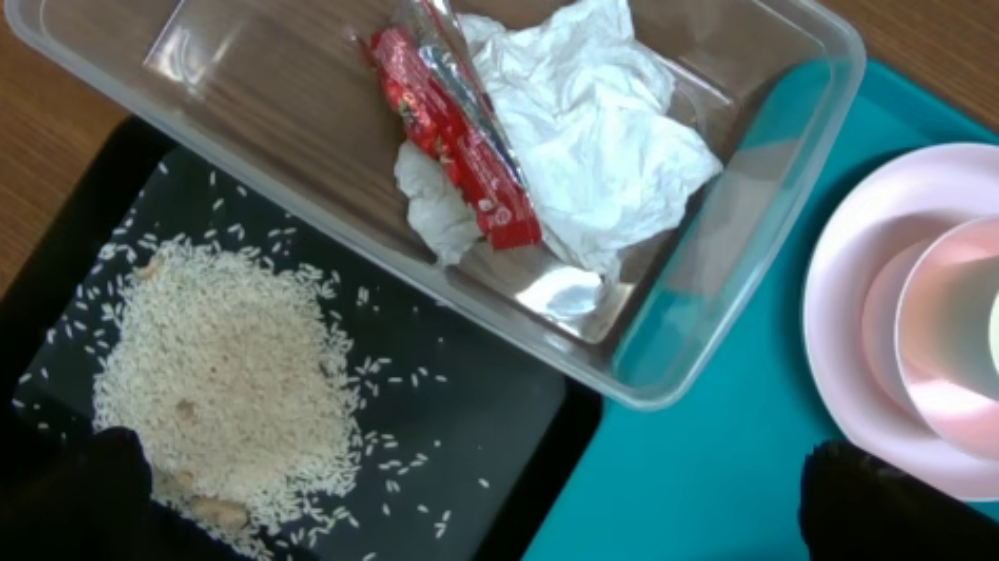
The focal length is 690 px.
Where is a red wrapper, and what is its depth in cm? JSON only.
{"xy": [418, 47], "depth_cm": 32.2}
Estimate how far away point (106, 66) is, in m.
0.34
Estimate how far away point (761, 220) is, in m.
0.29
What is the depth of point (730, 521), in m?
0.37
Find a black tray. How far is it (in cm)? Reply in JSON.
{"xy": [460, 412], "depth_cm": 36.2}
